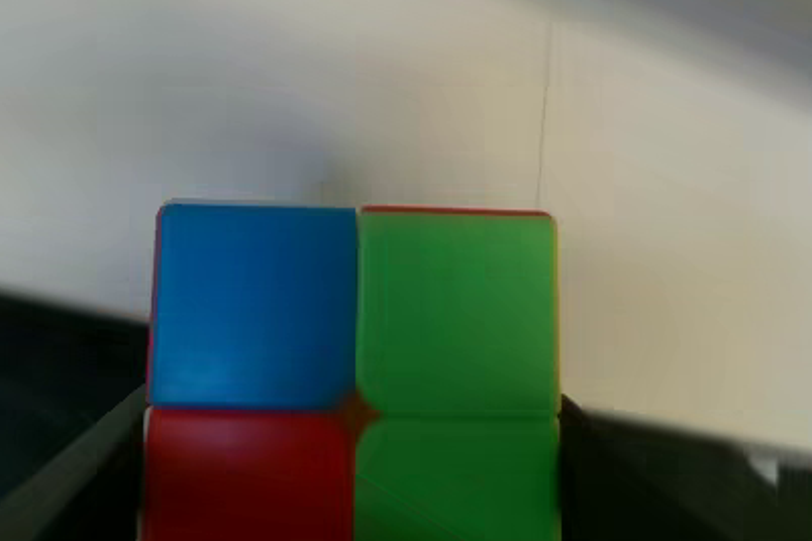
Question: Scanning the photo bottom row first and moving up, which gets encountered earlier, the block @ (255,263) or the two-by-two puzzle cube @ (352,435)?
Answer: the two-by-two puzzle cube

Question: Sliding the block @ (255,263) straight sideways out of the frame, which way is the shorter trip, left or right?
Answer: left

